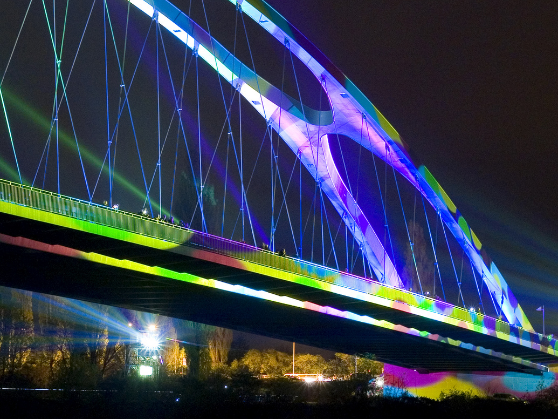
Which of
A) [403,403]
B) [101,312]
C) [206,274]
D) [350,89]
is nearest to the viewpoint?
[206,274]

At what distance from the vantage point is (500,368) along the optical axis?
213 ft

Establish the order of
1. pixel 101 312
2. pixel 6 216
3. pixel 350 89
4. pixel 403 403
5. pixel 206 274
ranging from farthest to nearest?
pixel 101 312
pixel 350 89
pixel 403 403
pixel 206 274
pixel 6 216

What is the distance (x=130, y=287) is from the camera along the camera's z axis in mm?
35523

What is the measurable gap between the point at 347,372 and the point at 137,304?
39167 mm

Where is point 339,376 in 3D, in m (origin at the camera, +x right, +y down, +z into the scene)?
(3.66, 10.07, 60.34)

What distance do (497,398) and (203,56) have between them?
21571 millimetres

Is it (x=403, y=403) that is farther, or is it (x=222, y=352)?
(x=222, y=352)

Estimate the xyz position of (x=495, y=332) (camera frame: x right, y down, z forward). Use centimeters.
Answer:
(1157, 658, 5278)

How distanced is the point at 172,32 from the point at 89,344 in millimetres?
20958

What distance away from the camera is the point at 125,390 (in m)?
47.9

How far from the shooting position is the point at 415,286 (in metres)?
72.2

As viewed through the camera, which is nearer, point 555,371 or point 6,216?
point 6,216

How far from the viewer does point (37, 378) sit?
53779 millimetres

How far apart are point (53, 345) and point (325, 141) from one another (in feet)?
62.8

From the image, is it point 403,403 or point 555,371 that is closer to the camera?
point 403,403

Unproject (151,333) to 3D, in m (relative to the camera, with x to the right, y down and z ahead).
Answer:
(-7.79, 7.59, 61.65)

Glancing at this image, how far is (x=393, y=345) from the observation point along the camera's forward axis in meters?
53.7

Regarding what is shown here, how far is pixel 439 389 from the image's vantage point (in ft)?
215

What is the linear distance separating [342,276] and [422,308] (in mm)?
7788

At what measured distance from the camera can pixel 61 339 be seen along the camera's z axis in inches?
2226

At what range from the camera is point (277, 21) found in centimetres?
4642

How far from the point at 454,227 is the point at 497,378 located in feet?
36.5
